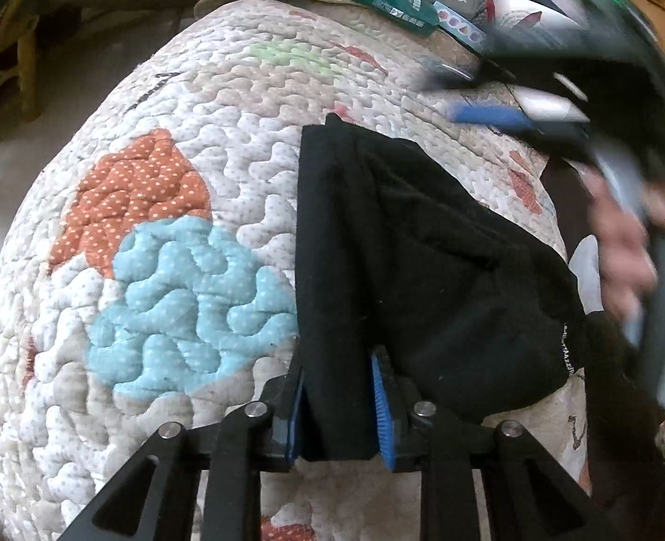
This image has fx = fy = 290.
Input: Ranking the spot at column 261, row 444 and the spot at column 525, row 309 by distance from the camera, which comes out farther?
Output: The spot at column 525, row 309
Input: Ranking the spot at column 195, row 139 and the spot at column 254, row 118 by distance from the camera, which comes out farther?
Output: The spot at column 254, row 118
Input: Ranking the spot at column 438, row 116 and the spot at column 356, row 406 by distance from the camera, which comes out farther?
Output: The spot at column 438, row 116
Input: Could you check if the spot at column 304, row 103 is closer to the camera than 100 mm?
Output: No
Input: What is the Euclidean distance between the spot at column 261, row 444 and the spot at column 356, row 406? A rough figure will do.
Output: 47 mm
Input: Please give distance of the spot at column 438, row 116 from the spot at column 304, row 103. A rough figure will do.
Output: 204 mm
